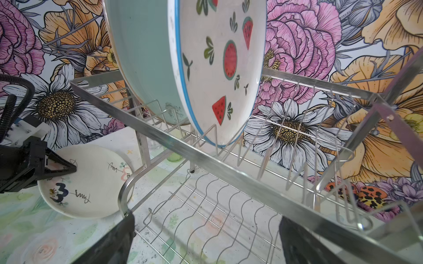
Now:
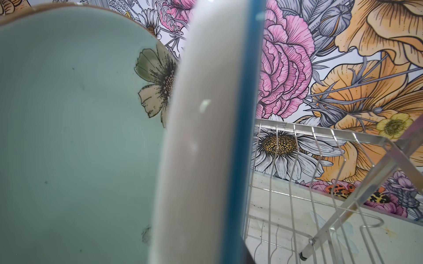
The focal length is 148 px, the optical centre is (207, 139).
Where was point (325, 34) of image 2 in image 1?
[353, 24]
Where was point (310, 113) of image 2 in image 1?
[326, 102]
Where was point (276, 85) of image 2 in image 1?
[298, 69]
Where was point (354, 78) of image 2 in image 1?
[374, 71]
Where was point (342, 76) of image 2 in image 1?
[363, 67]
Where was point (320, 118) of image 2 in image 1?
[334, 108]
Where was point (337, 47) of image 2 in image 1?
[363, 38]
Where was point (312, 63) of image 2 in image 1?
[336, 52]
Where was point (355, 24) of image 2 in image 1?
[384, 16]
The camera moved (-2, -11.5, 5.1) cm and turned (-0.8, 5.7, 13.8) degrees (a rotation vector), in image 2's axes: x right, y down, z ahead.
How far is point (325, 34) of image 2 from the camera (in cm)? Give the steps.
Same point in image 1: (353, 24)
Lens distortion: small, but non-square pixels can throw off triangulation
Depth ≈ 32.1 cm
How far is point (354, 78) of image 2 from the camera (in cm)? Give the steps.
Same point in image 1: (374, 71)
Lens distortion: small
Without the rotation = (374, 71) rotated by (0.8, -5.7, -13.8) degrees = (326, 42)
Shift in y = 42 − 78 = -36 px
Pixels from centre = 42 − 139 = -97 px
Depth = (focal length × move down − pixels from centre × move ahead) ÷ shift = (148 × (-11.5) − (-97) × 5.1) ÷ (-36) = (-1702 − (-494.7)) ÷ (-36) = -1207.3 ÷ (-36) = 33.5 cm
